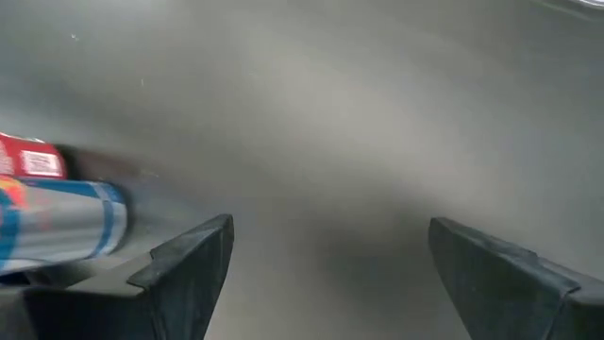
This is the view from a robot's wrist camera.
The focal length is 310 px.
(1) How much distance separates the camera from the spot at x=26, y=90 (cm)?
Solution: 26 cm.
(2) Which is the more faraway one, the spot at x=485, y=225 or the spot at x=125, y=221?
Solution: The spot at x=125, y=221.
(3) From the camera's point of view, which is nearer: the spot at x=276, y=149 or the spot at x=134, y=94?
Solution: The spot at x=276, y=149.
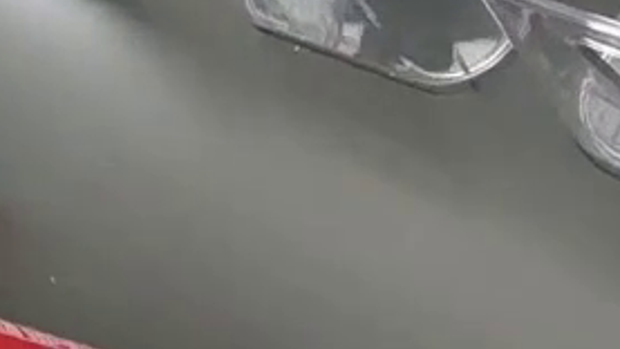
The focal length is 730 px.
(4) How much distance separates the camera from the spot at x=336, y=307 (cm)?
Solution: 27 cm.
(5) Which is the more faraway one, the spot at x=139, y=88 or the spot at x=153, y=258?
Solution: The spot at x=139, y=88.
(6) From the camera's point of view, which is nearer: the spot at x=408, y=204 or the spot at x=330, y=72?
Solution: The spot at x=408, y=204.
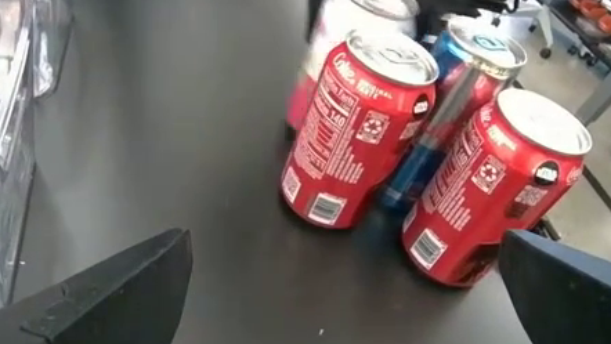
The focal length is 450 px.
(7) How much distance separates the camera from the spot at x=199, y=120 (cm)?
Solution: 35 cm.
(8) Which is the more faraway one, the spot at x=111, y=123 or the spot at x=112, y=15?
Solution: The spot at x=112, y=15.
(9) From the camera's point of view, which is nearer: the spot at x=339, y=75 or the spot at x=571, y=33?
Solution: The spot at x=339, y=75.
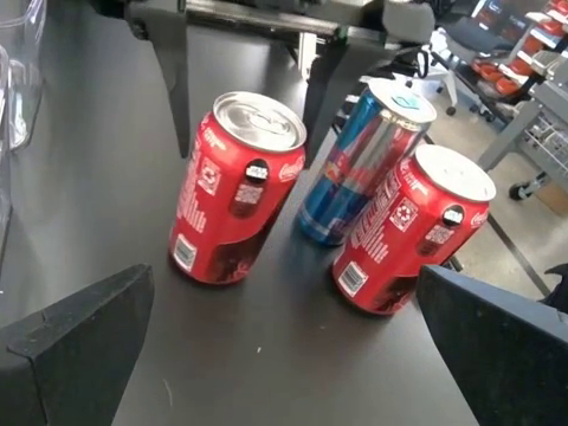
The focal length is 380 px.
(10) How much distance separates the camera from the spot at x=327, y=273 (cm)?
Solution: 32 cm.
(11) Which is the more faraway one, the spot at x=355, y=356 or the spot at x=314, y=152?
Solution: The spot at x=355, y=356.
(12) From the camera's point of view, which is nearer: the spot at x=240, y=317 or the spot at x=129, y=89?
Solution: The spot at x=240, y=317.
